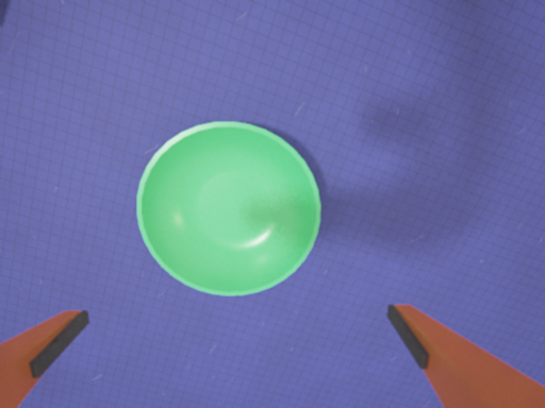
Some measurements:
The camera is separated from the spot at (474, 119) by twenty-three centimetres.
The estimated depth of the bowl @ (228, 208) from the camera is twenty-four centimetres.
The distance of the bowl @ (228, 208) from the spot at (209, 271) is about five centimetres.
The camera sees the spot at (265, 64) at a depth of twenty-one centimetres.
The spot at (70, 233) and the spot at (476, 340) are thirty-eight centimetres apart.
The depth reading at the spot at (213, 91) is twenty-two centimetres.
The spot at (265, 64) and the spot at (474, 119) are sixteen centimetres apart.
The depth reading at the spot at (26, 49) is twenty centimetres.
